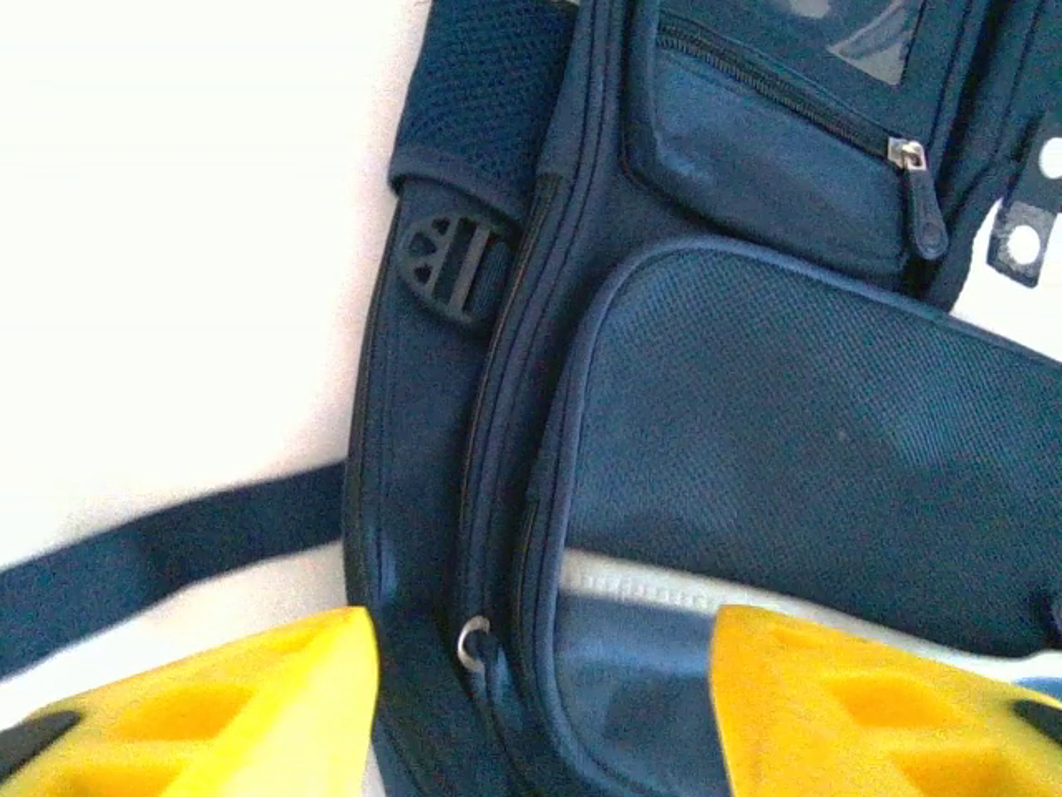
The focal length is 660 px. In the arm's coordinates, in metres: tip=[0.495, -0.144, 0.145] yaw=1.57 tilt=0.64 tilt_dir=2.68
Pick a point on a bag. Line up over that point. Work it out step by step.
Bag: pixel (687, 366)
Spot straight below the gripper: (420, 550)
Gap right in the image ≈ 0.061 m
Gap up in the image ≈ 0.052 m
Image right, in the arm's axes = (cos(yaw), sin(yaw)) = (cos(1.57), sin(1.57)) = (0.001, 1.000)
Image up, in the arm's axes = (-sin(yaw), cos(yaw)) = (-1.000, 0.001)
Move = gap right · image right + gap up · image up = 0.061 · (0.001, 1.000) + 0.052 · (-1.000, 0.001) = (-0.052, 0.061) m
Target = tip + move = (0.495, -0.144) + (-0.052, 0.061) = (0.443, -0.083) m
Distance to move = √((-0.052)² + 0.061²) = 0.080 m
Lined up before the move (within 0.02 m)? 0.080 ≥ 0.02, so no
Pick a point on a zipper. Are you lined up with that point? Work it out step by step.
Zipper: pixel (681, 34)
Spot straight below the gripper: (420, 550)
Gap right in the image ≈ 0.065 m
Gap up in the image ≈ 0.152 m
Image right, in the arm's axes = (cos(yaw), sin(yaw)) = (cos(1.57), sin(1.57)) = (0.001, 1.000)
Image up, in the arm's axes = (-sin(yaw), cos(yaw)) = (-1.000, 0.001)
Move = gap right · image right + gap up · image up = 0.065 · (0.001, 1.000) + 0.152 · (-1.000, 0.001) = (-0.152, 0.065) m
Target = tip + move = (0.495, -0.144) + (-0.152, 0.065) = (0.343, -0.079) m
Distance to move = √((-0.152)² + 0.065²) = 0.165 m
Lined up (within 0.02 m)? 0.165 ≥ 0.02, so no
